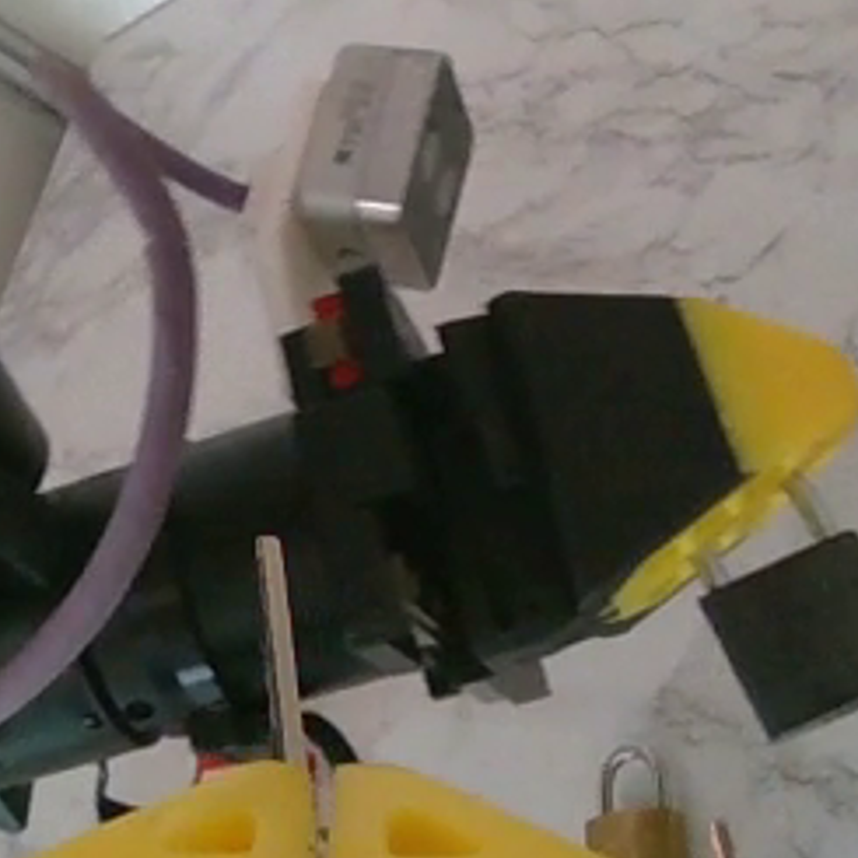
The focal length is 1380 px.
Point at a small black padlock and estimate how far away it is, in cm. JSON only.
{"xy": [817, 639], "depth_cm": 24.4}
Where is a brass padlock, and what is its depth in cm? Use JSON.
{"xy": [646, 838], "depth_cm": 32.1}
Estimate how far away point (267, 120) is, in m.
0.685
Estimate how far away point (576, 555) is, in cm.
24.1
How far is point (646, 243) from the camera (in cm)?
43.3
